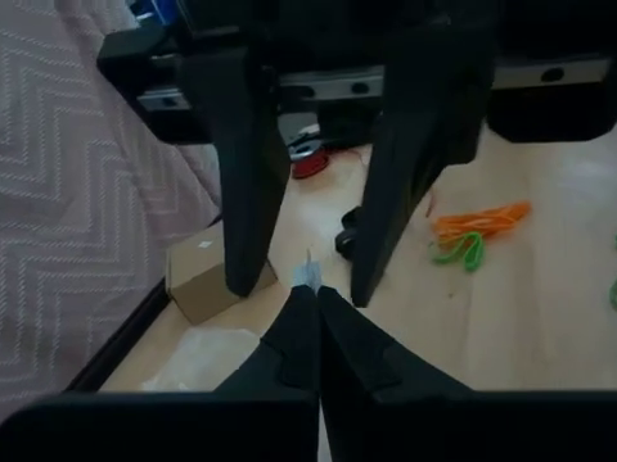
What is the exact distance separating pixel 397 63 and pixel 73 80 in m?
1.22

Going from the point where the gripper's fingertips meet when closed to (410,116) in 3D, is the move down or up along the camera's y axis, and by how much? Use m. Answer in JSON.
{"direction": "up", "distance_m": 0.053}

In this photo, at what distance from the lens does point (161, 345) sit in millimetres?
423

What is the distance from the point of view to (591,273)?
0.960 feet

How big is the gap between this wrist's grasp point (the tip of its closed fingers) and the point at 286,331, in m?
0.03

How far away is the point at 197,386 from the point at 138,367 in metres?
0.10

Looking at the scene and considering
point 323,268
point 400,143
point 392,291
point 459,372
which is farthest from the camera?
point 323,268

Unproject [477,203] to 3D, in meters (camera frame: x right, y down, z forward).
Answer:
(0.163, -0.027, 0.415)

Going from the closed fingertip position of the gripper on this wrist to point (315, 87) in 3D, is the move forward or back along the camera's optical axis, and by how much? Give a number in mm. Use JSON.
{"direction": "forward", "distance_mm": 47}

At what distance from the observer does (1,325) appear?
84.8 cm

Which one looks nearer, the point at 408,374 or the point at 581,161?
the point at 408,374

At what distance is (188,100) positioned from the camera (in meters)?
0.15

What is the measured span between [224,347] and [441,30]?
1.072ft

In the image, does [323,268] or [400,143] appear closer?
[400,143]

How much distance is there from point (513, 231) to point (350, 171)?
280 mm

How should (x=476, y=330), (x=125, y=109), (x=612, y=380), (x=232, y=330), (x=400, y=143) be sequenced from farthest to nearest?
(x=125, y=109), (x=232, y=330), (x=476, y=330), (x=612, y=380), (x=400, y=143)

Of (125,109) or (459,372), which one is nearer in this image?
(459,372)

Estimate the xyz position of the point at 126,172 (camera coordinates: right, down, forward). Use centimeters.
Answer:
(-53.3, -17.1, 118.3)

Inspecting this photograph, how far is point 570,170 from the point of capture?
39.9cm

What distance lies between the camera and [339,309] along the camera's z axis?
9.0 cm

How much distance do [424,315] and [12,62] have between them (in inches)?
44.43

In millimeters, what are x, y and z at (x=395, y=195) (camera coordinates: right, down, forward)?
(23, -10, 116)

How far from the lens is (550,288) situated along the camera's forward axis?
0.970 ft

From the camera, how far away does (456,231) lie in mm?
373

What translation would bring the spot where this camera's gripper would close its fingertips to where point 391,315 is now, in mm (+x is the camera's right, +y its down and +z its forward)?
(62, 47, 225)

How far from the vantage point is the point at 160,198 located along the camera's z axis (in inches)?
50.52

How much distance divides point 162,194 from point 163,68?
1205 mm
